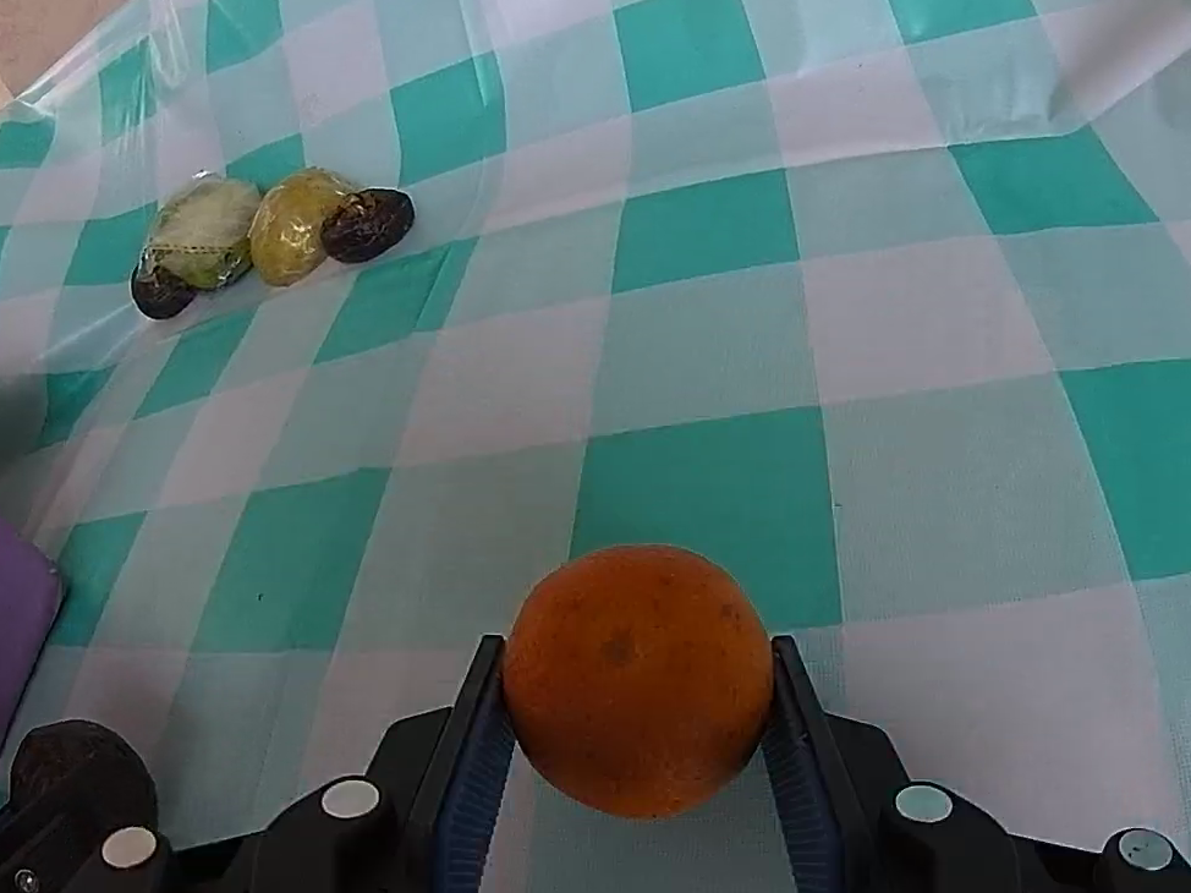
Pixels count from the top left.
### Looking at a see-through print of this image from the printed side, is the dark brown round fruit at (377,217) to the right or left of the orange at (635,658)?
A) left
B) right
A)

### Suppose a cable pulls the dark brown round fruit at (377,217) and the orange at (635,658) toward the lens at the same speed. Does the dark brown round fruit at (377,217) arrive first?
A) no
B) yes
A)

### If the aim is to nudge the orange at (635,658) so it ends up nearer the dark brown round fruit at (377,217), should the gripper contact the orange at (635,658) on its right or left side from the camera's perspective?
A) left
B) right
B)

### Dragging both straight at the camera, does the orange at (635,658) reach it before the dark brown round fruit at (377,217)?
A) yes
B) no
A)

